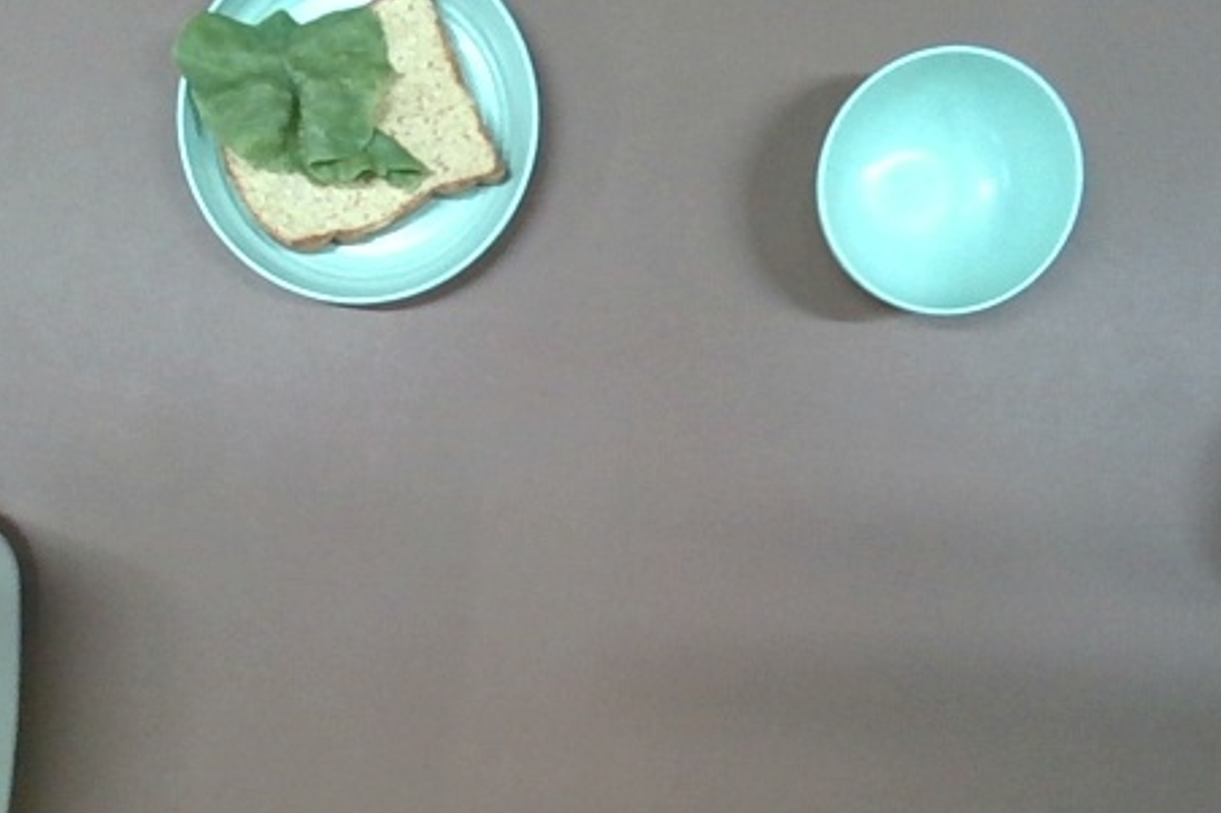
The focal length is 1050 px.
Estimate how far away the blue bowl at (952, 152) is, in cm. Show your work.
True span ≈ 13.5 cm
Edge pixels: (949, 47), (949, 311)
Apparent span = 311 - 47 = 264 px
Depth = focal length · true span / apparent span = 1050 · 13.5 / 264 = 53.7 cm
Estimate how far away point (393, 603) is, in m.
0.629
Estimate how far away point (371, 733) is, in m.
0.639
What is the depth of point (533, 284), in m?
0.603
